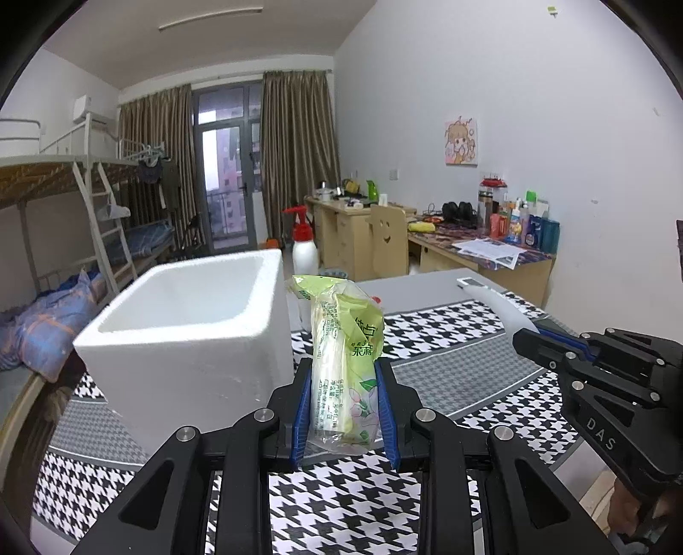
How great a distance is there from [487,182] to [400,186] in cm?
111.1

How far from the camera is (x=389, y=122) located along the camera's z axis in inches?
79.79

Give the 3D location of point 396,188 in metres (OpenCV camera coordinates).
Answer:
(0.476, -0.986, 2.205)

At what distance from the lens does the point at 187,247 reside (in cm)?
268.7

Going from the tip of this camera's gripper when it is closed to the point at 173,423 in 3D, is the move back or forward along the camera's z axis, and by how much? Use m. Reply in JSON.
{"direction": "forward", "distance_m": 0.024}

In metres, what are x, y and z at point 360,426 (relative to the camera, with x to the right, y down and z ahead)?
(0.006, 0.047, 0.087)

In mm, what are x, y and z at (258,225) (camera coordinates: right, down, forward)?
(-1298, -1096, 3761)

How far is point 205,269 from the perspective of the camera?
270 millimetres

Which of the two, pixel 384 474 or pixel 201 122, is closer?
pixel 384 474

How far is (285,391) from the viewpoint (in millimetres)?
88

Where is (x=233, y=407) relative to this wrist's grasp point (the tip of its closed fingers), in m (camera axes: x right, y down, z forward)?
(-0.073, 0.039, 0.023)

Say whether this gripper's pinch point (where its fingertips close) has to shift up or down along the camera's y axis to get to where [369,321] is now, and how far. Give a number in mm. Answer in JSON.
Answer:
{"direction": "up", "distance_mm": 24}

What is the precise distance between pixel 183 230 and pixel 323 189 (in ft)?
6.917

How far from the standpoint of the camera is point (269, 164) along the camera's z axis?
3.303 metres

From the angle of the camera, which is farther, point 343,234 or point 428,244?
point 343,234

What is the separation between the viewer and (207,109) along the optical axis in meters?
2.785

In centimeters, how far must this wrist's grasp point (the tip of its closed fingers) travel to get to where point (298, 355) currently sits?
25.4

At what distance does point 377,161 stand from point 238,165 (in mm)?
2193

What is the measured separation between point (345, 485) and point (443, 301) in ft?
1.353

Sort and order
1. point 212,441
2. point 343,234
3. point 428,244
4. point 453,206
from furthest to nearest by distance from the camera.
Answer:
point 343,234
point 453,206
point 428,244
point 212,441

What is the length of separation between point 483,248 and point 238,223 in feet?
11.958

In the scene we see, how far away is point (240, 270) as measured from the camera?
0.908ft

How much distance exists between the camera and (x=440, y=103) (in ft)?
4.393

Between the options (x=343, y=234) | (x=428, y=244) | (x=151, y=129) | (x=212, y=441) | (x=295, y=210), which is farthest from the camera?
(x=151, y=129)

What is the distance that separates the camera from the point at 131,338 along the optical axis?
0.414 ft

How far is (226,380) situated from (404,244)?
1085 mm

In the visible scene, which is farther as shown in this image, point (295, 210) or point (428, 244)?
point (428, 244)
